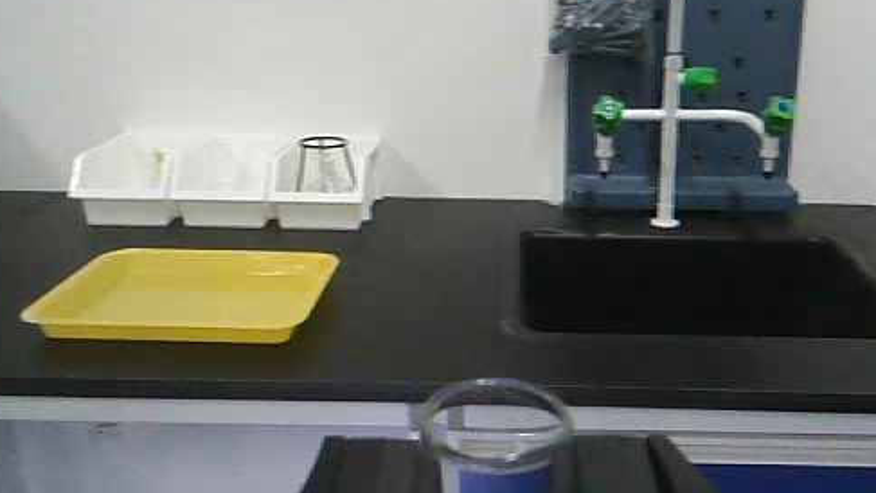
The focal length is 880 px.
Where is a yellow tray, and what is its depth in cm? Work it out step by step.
Location: (193, 295)
Edges: (48, 292), (319, 298)
Span in the image = √((319 − 48)² + (298 − 292)²) = 271 px
Physical span ≈ 32.9 cm
Distance from the camera = focal length × physical span / span in the image = 880 × 32.9 / 271 = 106.8 cm
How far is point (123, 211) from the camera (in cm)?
143.6
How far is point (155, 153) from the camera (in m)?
1.60
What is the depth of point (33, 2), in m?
1.53
